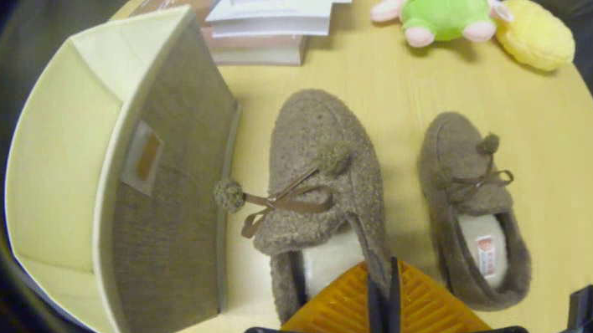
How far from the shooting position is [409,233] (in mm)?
254

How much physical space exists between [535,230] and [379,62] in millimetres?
340

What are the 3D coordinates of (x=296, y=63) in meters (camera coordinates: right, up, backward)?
(-0.009, 0.158, -0.351)

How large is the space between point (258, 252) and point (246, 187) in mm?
77

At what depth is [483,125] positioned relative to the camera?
0.297m

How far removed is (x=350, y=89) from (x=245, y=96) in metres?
0.136

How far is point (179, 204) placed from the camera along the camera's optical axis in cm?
20.1

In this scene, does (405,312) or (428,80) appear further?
(428,80)

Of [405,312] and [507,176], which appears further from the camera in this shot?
[507,176]

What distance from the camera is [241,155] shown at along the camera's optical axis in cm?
30.9

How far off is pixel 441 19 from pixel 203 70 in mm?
315

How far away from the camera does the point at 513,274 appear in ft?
0.533

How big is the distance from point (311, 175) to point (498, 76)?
402mm

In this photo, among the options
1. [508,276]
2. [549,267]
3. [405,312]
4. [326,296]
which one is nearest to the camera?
[405,312]

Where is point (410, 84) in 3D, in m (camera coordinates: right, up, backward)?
(0.149, 0.131, -0.334)

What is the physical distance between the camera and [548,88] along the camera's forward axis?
1.044 feet

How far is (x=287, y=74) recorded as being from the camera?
352 millimetres

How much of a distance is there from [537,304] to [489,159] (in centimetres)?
22.3

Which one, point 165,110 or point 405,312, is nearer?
point 405,312

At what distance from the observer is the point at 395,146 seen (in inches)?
11.68

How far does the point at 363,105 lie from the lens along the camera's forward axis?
1.064 feet

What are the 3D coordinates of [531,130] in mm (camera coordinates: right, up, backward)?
(332, 60, -286)

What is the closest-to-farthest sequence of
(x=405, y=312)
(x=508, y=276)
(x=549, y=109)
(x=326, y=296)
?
(x=405, y=312) → (x=326, y=296) → (x=508, y=276) → (x=549, y=109)
